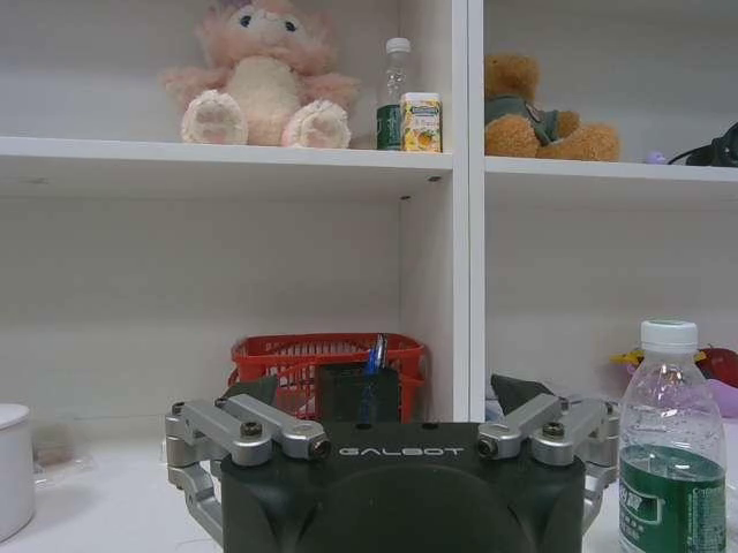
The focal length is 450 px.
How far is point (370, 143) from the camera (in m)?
0.684
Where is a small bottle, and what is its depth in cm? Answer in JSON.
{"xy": [672, 437], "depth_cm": 28.7}
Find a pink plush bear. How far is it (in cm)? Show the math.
Position in the image: (270, 91)
Opposite edges: (172, 69), (340, 75)
Apparent size = √((340 - 172)² + (75 - 69)²) = 168 px
Physical size ≈ 21.3 cm
Depth = focal length · physical size / apparent size = 450 · 21.3 / 168 = 57.1 cm
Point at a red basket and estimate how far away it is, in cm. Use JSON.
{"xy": [291, 357], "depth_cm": 52.7}
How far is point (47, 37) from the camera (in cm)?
64.5
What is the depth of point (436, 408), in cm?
57.1
